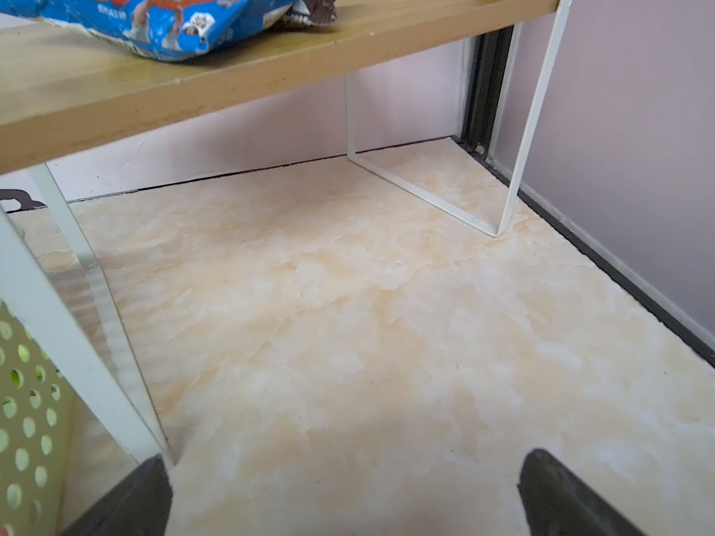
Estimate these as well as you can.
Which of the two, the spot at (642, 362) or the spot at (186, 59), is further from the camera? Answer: The spot at (642, 362)
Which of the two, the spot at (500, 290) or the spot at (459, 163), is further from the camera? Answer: The spot at (459, 163)
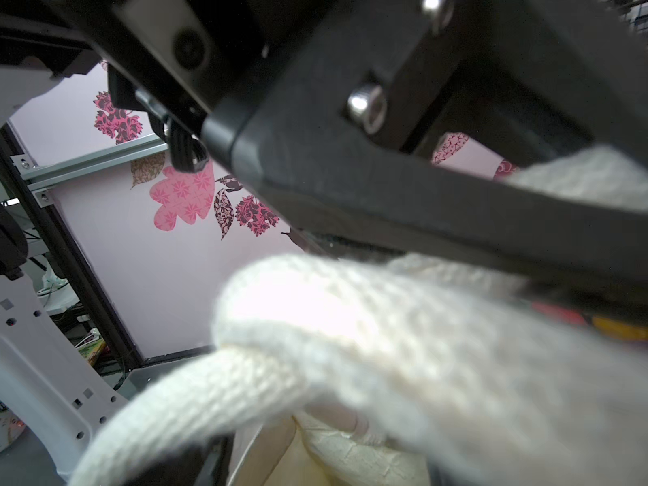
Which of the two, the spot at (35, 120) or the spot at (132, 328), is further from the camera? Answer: The spot at (132, 328)
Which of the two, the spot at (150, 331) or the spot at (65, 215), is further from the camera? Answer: The spot at (150, 331)
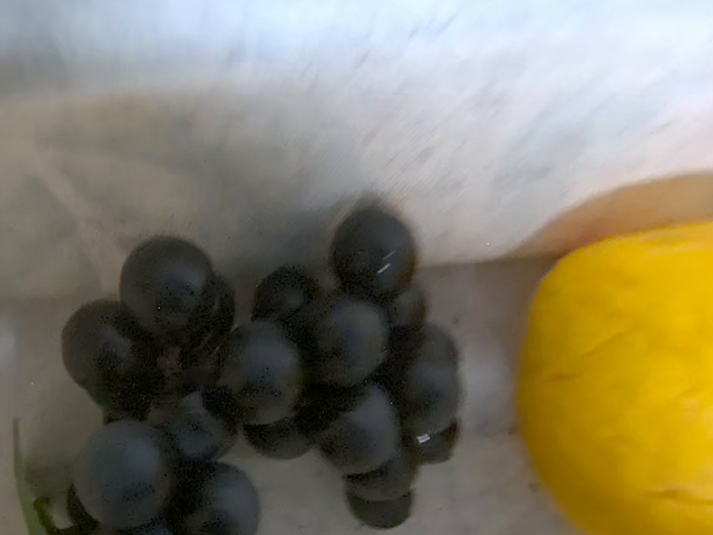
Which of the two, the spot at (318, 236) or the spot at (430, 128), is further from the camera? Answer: The spot at (318, 236)
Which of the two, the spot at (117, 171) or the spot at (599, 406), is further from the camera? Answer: The spot at (599, 406)
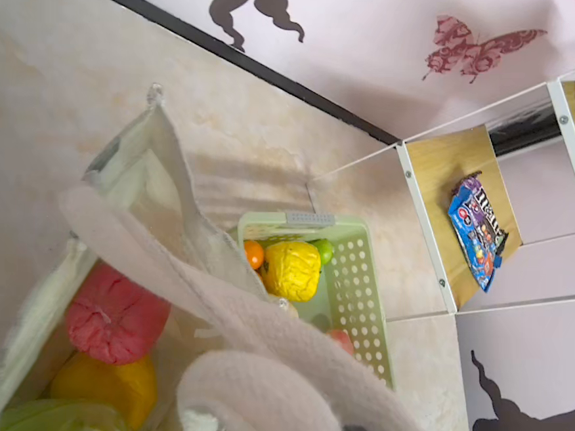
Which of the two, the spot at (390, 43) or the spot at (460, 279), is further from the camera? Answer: The spot at (390, 43)
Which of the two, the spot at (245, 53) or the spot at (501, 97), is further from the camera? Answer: The spot at (501, 97)
